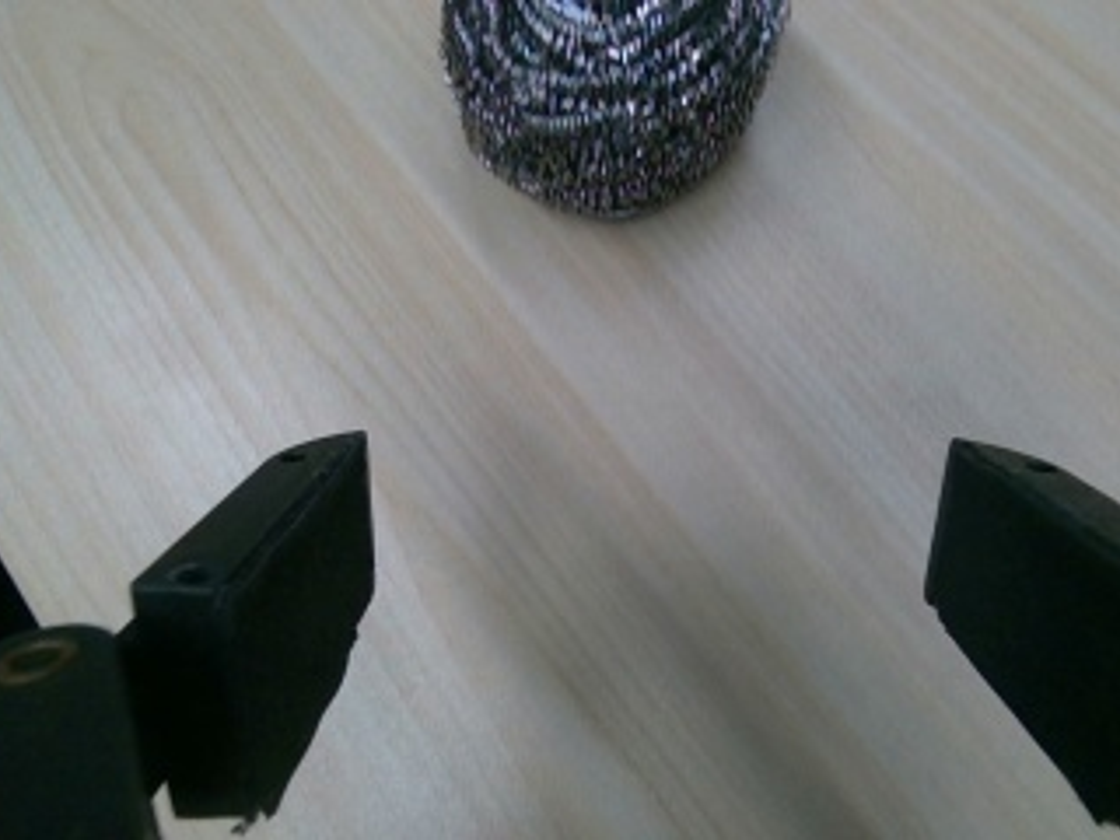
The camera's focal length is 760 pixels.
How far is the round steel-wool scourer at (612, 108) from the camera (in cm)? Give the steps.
True span ≈ 4.8 cm
Endpoints: (460, 108), (750, 108)
Span in the image = 750 − 460 = 290 px
Distance = focal length × true span ÷ span in the image = 760 × 4.8 ÷ 290 = 12.6 cm
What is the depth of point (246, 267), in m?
0.15
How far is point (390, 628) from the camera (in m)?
0.14
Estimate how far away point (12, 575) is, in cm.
14.4
